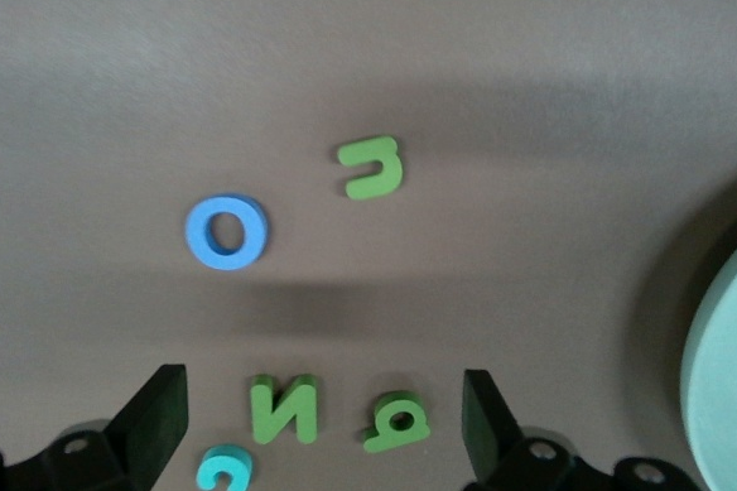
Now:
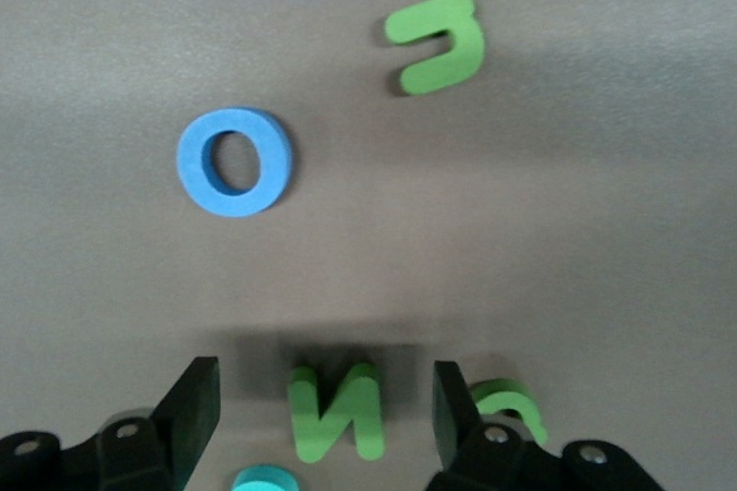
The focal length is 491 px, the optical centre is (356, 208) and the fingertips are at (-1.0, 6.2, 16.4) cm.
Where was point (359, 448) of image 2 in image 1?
[298, 435]
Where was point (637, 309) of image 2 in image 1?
[497, 349]
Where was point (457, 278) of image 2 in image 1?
[376, 320]
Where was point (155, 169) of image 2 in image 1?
[168, 233]
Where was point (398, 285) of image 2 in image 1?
[335, 322]
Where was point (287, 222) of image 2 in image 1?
[260, 274]
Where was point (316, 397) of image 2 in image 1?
[271, 397]
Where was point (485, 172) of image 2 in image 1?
[398, 252]
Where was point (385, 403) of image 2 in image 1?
[320, 404]
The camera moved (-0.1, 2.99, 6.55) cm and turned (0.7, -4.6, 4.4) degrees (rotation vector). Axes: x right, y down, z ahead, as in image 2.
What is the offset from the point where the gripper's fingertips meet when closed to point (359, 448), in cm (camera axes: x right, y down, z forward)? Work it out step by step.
In image 1: (298, 435)
Lens distortion: small
Corrected for the turn = (298, 435) rotated by (-0.7, 4.6, -4.4) degrees = (355, 443)
Disparity in y = 443 - 448 = -5 px, too small to triangulate
Depth by eye ~ 15.7 cm
Right of the camera = (x - centre x) * depth / focal length = (359 - 356) * 15.7 / 491 = 0.1 cm
Down from the camera = (y - centre y) * depth / focal length = (448 - 208) * 15.7 / 491 = 7.7 cm
Offset = (right, down, depth) - fingertips = (0.1, 7.7, 15.7) - (-1.0, 6.2, 16.4) = (1.1, 1.5, -0.7) cm
Between the fingers? maybe
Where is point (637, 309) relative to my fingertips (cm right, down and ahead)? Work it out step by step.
In image 1: (497, 349)
Lens distortion: small
Corrected for the turn = (497, 349) rotated by (-0.7, 4.6, -4.4) degrees = (552, 346)
Disparity in x = 552 - 637 = -85 px
Pixels from centre = 552 - 356 = 196 px
Depth = (focal length * move right - pixels from centre * move ahead) / disparity = (491 * (-0.1) - 196 * 6.55) / (-85) = (-49.1 - 1283.8) / (-85) = -1332.9 / (-85) = 15.7 cm
Right of the camera ~ 9.2 cm
Down from the camera ~ 3.3 cm
Offset = (right, down, depth) - fingertips = (9.2, 3.3, 15.7) - (-1.0, 6.2, 16.4) = (10.2, -2.9, -0.7) cm
Between the fingers? no
